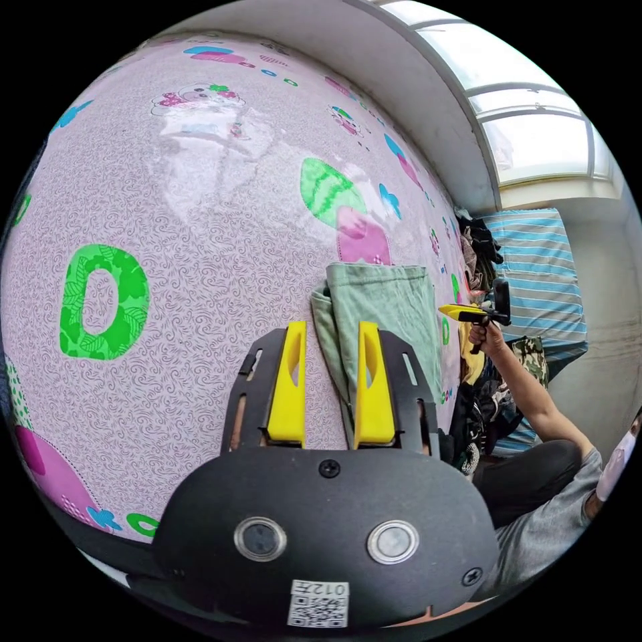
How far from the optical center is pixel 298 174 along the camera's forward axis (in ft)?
0.662

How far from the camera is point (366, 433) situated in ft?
0.201

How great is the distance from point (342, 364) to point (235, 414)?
0.156 meters

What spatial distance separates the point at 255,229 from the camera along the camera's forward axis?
0.546ft

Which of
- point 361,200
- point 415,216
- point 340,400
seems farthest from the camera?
point 415,216

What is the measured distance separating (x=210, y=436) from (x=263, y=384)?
0.108 m

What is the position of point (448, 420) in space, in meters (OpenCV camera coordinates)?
(0.464, 0.346, 0.551)

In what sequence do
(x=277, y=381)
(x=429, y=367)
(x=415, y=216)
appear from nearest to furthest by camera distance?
(x=277, y=381), (x=429, y=367), (x=415, y=216)

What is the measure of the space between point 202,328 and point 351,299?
6.29 inches

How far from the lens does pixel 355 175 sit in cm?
28.6

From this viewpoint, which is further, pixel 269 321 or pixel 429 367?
pixel 429 367

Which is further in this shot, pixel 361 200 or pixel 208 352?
pixel 361 200

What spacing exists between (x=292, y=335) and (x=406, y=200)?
54.0 cm

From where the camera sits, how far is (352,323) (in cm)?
22.0

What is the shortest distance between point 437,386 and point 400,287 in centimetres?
27.2

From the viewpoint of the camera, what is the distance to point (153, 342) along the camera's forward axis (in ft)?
0.355

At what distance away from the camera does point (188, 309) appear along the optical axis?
127 millimetres

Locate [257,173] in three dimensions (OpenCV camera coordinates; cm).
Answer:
(-7.3, -17.3, 16.5)

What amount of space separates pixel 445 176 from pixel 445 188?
105 mm

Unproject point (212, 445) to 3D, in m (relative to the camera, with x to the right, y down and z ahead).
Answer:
(-0.094, 0.102, 0.127)

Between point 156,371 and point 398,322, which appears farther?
point 398,322

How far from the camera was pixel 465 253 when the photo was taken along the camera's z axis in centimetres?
95.4

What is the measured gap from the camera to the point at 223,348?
0.475ft
